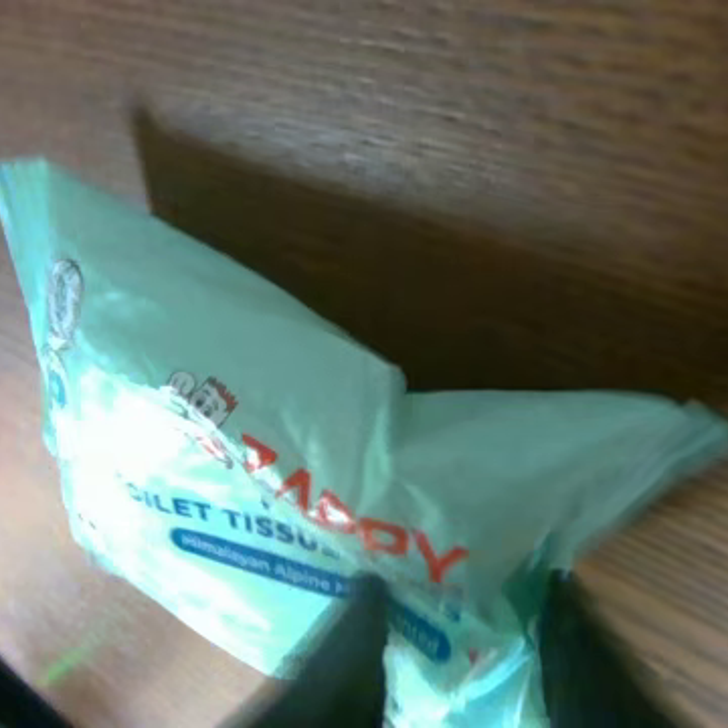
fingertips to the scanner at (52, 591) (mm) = scanner not visible
pack visible = yes
